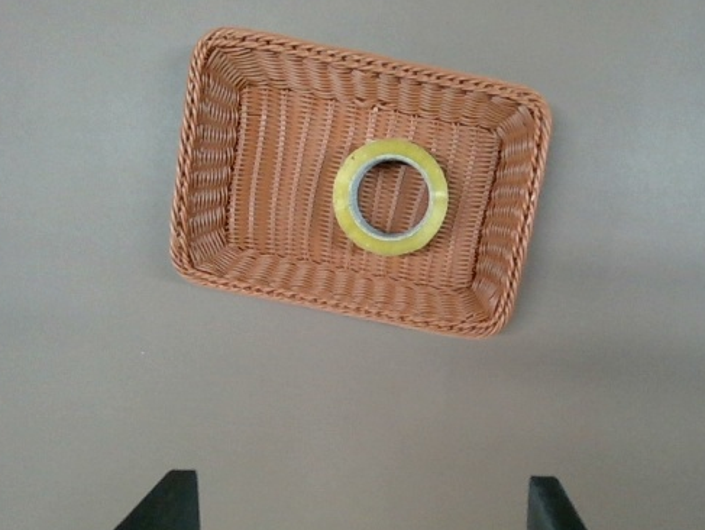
Let me know the depth of the spot at pixel x=280, y=433.
25.4 inches.
Is the spot at pixel x=614, y=55 more distant from the camera than 10 inches? Write 1 for yes and 0 for no.
1
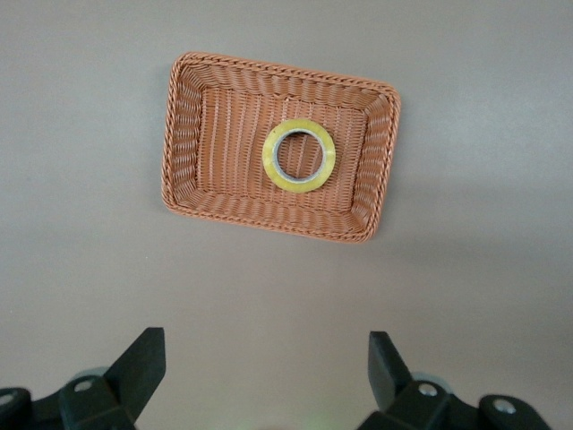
Let me know the depth of the spot at pixel x=121, y=369.
4.6 inches.
Is the spot at pixel x=362, y=289 more distant from the camera than 40 inches? Write 1 for yes and 0 for no.
0
